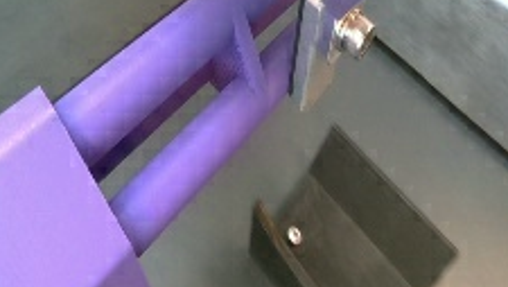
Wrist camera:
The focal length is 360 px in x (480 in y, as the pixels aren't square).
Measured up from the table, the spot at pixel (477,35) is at 2 inches.
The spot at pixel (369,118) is 0 inches above the table.
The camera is 12 inches above the table.
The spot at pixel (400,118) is 0 inches above the table.
